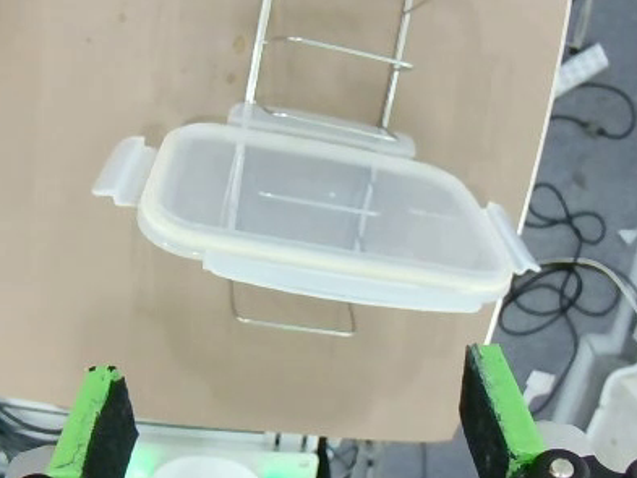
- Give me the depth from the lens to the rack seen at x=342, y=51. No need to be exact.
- Approximately 38 centimetres
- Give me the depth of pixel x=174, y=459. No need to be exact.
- Approximately 49 centimetres
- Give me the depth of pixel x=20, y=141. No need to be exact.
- Approximately 36 centimetres
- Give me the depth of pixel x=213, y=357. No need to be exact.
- Approximately 41 centimetres
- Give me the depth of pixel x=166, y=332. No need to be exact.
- Approximately 40 centimetres
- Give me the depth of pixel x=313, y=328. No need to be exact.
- Approximately 42 centimetres
